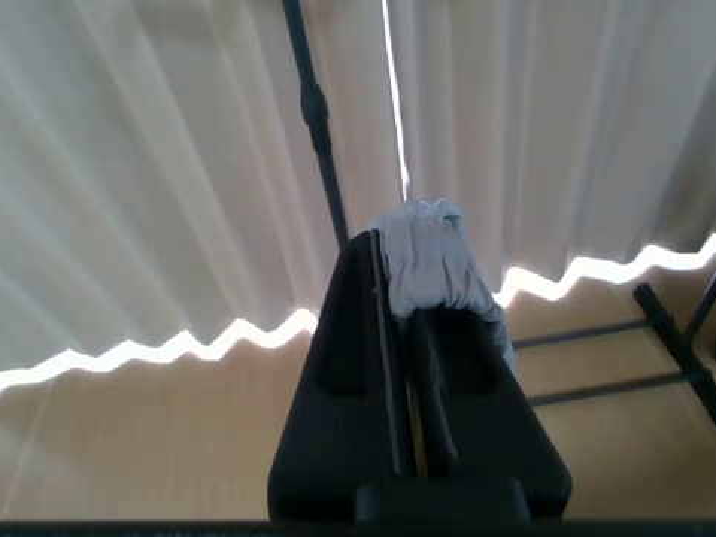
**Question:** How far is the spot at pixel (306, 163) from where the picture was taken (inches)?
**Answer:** 40.8 inches

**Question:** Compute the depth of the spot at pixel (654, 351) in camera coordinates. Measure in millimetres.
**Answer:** 1216 millimetres

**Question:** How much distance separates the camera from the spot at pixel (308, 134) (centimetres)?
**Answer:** 98.9 centimetres

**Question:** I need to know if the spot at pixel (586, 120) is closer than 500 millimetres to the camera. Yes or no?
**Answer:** no

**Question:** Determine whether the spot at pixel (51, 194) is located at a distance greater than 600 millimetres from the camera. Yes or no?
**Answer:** yes

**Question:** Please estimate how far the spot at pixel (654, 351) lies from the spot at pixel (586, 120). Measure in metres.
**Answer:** 0.613 metres

